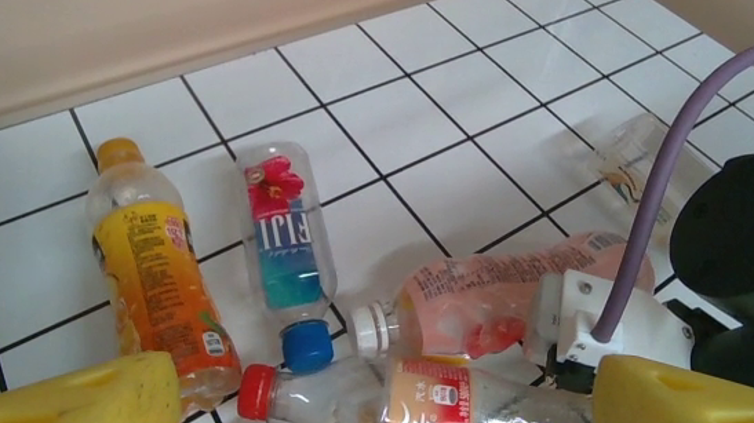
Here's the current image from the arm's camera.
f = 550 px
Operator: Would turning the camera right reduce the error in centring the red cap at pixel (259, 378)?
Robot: No.
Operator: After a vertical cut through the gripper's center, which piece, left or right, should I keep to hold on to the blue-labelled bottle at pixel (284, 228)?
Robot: Left.
